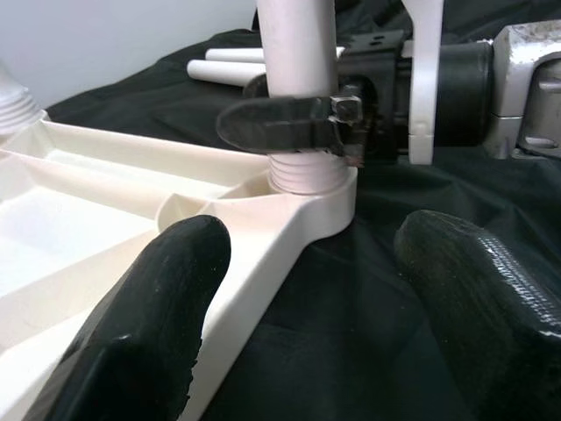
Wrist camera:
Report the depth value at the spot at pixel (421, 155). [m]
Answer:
Estimated at 0.161 m.
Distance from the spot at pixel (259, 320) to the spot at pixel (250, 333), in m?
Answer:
About 0.010 m, straight-line.
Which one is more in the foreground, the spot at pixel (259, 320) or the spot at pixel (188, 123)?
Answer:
The spot at pixel (259, 320) is closer.
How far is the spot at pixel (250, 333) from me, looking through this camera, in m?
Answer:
Roughly 0.170 m.
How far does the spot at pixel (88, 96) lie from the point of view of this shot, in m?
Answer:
The depth is 0.511 m.
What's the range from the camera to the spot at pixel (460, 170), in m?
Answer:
It's roughly 0.254 m from the lens.
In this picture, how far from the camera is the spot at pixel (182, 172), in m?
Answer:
Roughly 0.259 m.
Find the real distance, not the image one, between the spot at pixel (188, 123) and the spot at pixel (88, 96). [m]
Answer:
Around 0.236 m.
